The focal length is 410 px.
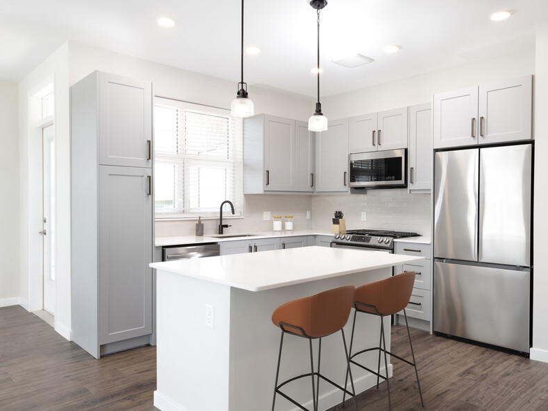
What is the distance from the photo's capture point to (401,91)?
5.04 meters

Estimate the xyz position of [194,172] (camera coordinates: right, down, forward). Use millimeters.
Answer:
(-936, -383, 4807)

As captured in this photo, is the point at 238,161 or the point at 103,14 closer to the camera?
the point at 103,14

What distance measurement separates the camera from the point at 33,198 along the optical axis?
190 inches

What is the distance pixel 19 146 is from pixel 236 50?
3.12m

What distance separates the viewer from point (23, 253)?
5.06 meters

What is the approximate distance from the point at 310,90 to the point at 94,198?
3.26 m

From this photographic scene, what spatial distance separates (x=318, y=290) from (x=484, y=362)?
5.96ft

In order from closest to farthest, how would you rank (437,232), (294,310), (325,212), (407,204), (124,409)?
(294,310), (124,409), (437,232), (407,204), (325,212)

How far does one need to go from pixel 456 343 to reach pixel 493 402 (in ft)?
3.87

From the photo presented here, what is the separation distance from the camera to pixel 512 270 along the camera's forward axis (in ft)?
11.5

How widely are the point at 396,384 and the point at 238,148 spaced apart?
335 cm

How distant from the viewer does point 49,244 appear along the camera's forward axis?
475 centimetres

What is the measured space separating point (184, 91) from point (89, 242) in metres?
2.07

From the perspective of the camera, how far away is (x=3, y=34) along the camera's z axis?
11.8 ft

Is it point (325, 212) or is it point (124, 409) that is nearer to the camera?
point (124, 409)

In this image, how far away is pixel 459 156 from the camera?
3.84 metres

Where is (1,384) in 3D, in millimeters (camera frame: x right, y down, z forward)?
(-1933, 1273, 2891)

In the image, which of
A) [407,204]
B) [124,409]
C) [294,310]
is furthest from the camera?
[407,204]

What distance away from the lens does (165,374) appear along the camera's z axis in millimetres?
2557

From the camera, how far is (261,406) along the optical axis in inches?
88.7

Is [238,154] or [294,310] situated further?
[238,154]

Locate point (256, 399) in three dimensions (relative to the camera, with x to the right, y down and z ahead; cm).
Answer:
(-10, 106, 223)
